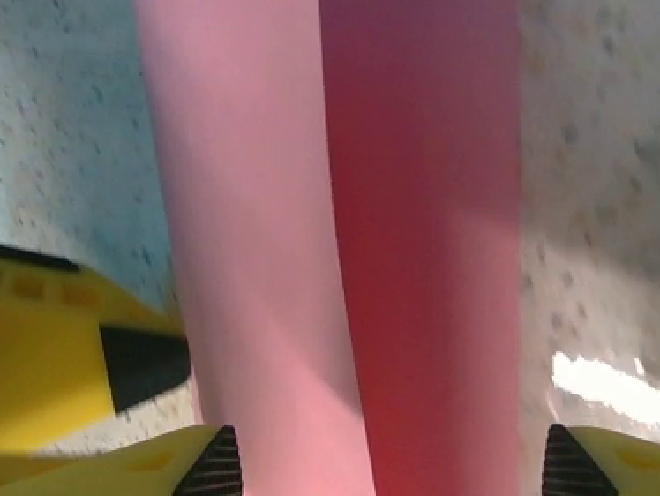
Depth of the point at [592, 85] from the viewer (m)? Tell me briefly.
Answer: The camera sees the point at [592, 85] at a depth of 0.096 metres.
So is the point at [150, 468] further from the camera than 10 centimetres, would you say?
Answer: No.
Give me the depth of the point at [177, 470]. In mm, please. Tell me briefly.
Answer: The camera is separated from the point at [177, 470] by 78 millimetres.
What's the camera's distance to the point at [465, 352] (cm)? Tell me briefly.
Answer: The camera is separated from the point at [465, 352] by 12.5 centimetres.
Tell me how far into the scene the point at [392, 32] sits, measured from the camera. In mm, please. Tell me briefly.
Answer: The point at [392, 32] has a depth from the camera of 118 millimetres.
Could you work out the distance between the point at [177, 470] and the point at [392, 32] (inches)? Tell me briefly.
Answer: Measured point to point, the point at [177, 470] and the point at [392, 32] are 3.1 inches apart.
